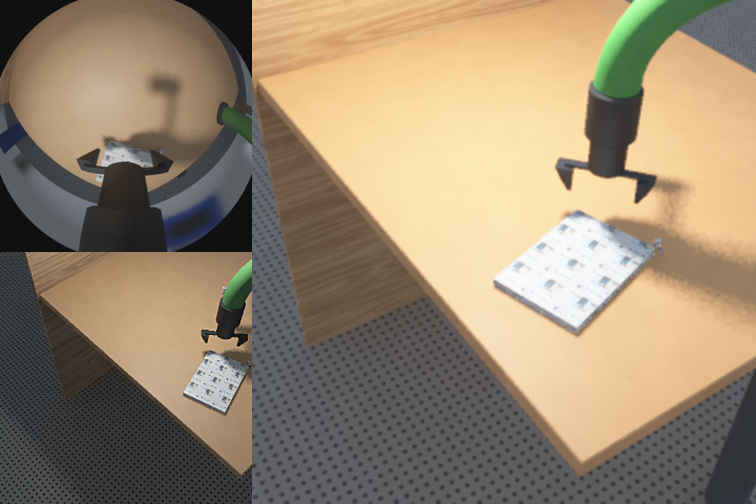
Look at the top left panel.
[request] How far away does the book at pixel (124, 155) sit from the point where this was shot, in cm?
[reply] about 19.8 cm
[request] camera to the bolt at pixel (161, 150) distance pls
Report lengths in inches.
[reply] about 7.7 in
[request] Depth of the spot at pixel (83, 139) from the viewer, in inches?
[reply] about 7.6 in
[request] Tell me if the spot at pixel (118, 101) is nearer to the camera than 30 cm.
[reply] yes
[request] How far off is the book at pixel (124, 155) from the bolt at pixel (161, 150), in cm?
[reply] about 9.5 cm
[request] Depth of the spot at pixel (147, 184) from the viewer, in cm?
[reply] about 29.6 cm
